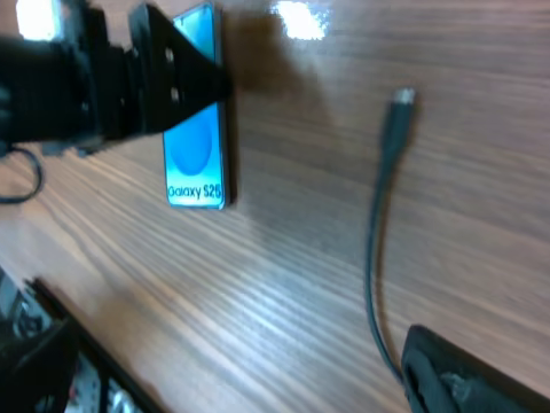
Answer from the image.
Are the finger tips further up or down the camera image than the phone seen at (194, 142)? down
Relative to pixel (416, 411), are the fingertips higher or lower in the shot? higher
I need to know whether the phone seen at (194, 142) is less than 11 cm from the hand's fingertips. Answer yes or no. no
